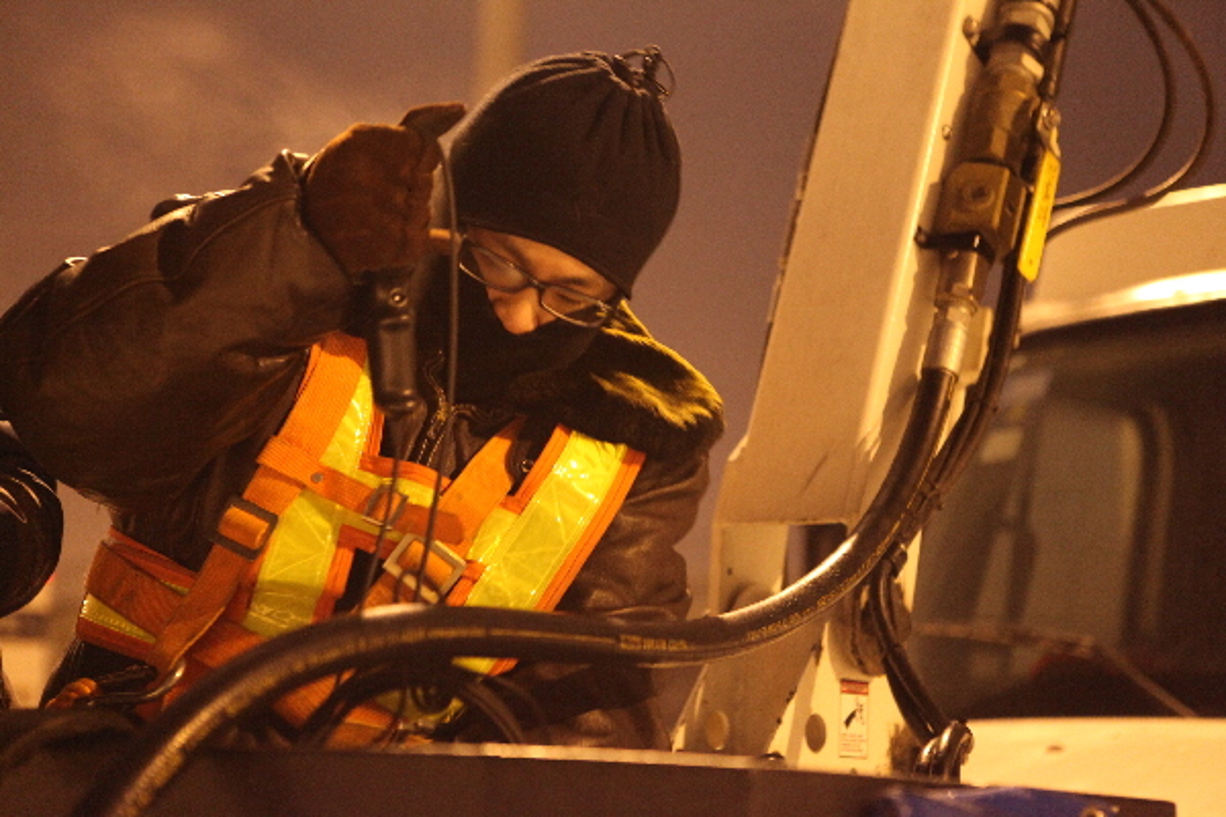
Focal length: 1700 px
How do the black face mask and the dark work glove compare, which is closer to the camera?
the dark work glove
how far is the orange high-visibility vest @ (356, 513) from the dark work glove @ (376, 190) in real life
0.3 m
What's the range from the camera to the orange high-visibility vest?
1.5 m
